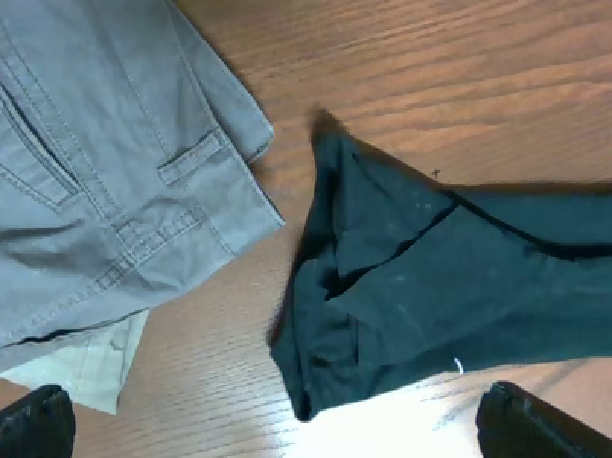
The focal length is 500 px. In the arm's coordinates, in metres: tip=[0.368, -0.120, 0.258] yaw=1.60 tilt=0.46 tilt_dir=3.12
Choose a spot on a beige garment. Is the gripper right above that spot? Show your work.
Beige garment: at (84, 372)
Where the gripper would land: (266, 284)
Offset right in the picture ≈ -0.122 m
Offset up in the picture ≈ -0.057 m
Picture right, in the arm's axes = (cos(yaw), sin(yaw)) = (cos(1.60), sin(1.60)) = (-0.029, 1.000)
Picture up, in the arm's axes = (-sin(yaw), cos(yaw)) = (-1.000, -0.029)
Move = offset right × picture right + offset up × picture up = -0.122 × (-0.029, 1.000) + (-0.057) × (-1.000, -0.029) = (0.061, -0.120) m
New position = tip + move = (0.368, -0.120) + (0.061, -0.120) = (0.429, -0.240) m
Distance to move = √(0.061² + (-0.120)²) = 0.135 m
Lined up (within 0.02 m)? 0.135 ≥ 0.02, so no
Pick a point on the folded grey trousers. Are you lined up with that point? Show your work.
Folded grey trousers: at (0, 159)
Where the gripper would land: (266, 284)
Offset right in the picture ≈ -0.139 m
Offset up in the picture ≈ 0.074 m
Picture right, in the arm's axes = (cos(yaw), sin(yaw)) = (cos(1.60), sin(1.60)) = (-0.029, 1.000)
Picture up, in the arm's axes = (-sin(yaw), cos(yaw)) = (-1.000, -0.029)
Move = offset right × picture right + offset up × picture up = -0.139 × (-0.029, 1.000) + 0.074 × (-1.000, -0.029) = (-0.070, -0.141) m
New position = tip + move = (0.368, -0.120) + (-0.070, -0.141) = (0.298, -0.261) m
Distance to move = √((-0.070)² + (-0.141)²) = 0.157 m
Lined up (within 0.02 m)? 0.157 ≥ 0.02, so no
